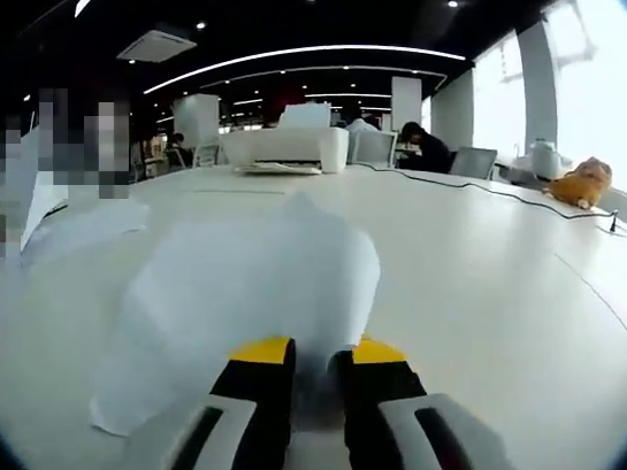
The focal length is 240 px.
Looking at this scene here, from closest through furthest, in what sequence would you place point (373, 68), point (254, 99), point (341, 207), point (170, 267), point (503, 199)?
point (170, 267), point (341, 207), point (503, 199), point (373, 68), point (254, 99)

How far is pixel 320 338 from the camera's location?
0.112 meters

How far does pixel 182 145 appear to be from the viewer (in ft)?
10.802

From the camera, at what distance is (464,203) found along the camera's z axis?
1.355ft

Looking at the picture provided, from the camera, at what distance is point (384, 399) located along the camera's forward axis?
6.1cm

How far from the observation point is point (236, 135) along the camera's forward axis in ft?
2.402

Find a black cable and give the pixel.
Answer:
(465,185)

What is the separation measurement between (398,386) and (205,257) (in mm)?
195

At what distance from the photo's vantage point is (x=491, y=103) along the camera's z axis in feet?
8.076

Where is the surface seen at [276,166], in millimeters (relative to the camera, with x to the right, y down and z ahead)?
(-109, -203, 689)

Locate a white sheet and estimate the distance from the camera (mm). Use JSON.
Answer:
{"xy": [249, 284], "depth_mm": 168}

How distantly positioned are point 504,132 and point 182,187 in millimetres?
3556

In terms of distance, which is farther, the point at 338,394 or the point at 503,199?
the point at 503,199

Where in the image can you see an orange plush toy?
(585,183)

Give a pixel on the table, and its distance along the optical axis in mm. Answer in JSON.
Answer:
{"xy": [489, 284], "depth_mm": 159}

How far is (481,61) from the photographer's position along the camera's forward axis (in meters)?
2.432

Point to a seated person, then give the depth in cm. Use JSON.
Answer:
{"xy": [422, 146], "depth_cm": 211.9}

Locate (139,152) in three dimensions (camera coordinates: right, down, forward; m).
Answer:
(-3.608, -1.691, 3.860)

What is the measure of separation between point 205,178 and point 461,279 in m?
0.757

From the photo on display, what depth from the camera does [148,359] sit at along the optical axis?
98 millimetres

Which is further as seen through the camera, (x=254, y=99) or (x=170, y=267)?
(x=254, y=99)

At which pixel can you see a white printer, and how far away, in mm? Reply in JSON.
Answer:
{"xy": [288, 146], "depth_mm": 748}

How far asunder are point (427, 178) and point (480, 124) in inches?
141.86
